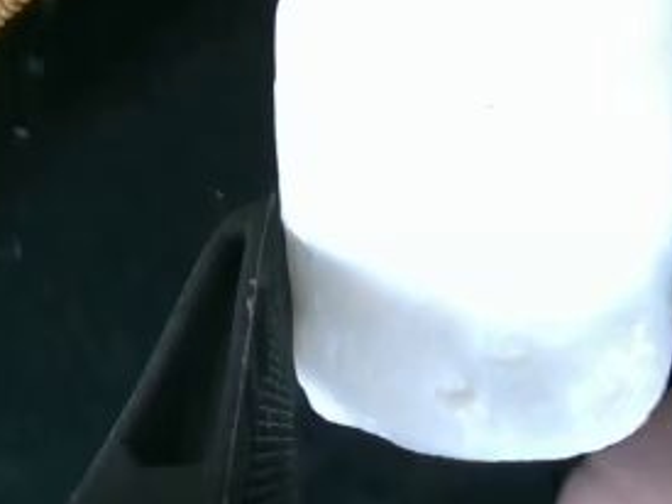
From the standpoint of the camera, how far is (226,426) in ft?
0.28

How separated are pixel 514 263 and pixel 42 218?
13.4 cm

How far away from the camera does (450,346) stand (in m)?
0.12

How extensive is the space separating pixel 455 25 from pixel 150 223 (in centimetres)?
11.8

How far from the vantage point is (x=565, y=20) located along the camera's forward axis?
0.10m

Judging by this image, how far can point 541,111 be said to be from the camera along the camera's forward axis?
102mm

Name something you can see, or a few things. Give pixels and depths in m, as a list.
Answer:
- white soap bar (497, 182): 0.107 m

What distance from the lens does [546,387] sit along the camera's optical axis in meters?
0.12

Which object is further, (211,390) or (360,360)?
(360,360)

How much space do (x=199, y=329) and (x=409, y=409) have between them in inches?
1.56

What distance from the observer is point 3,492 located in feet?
0.77

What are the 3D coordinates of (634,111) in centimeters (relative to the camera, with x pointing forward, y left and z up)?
(10.1, -3.9, 1.9)

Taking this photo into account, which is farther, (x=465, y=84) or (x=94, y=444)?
(x=94, y=444)

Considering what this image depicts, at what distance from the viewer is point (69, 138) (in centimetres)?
19.4

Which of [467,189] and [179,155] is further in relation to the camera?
[179,155]

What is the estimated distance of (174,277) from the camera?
20.5 cm

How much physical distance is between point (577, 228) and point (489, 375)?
27 mm

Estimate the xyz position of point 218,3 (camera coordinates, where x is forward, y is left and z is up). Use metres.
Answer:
(0.178, 0.026, 0.055)
